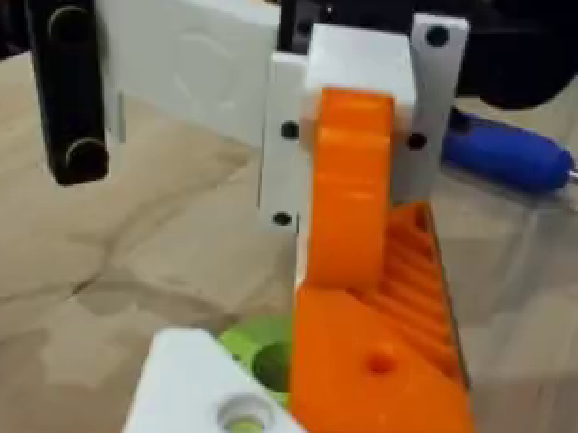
<question>Does the spot at pixel column 403, row 245 or the spot at pixel column 74, row 330 sit farther from the camera?</question>
<answer>the spot at pixel column 74, row 330</answer>
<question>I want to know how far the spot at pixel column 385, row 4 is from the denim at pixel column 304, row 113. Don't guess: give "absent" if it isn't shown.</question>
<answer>absent</answer>
<question>If you measured straight from the spot at pixel column 518, row 213 to the spot at pixel column 100, row 145 with a ruler, what would you get?</question>
<answer>about 339 mm</answer>
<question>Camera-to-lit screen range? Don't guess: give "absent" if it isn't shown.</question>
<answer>absent</answer>
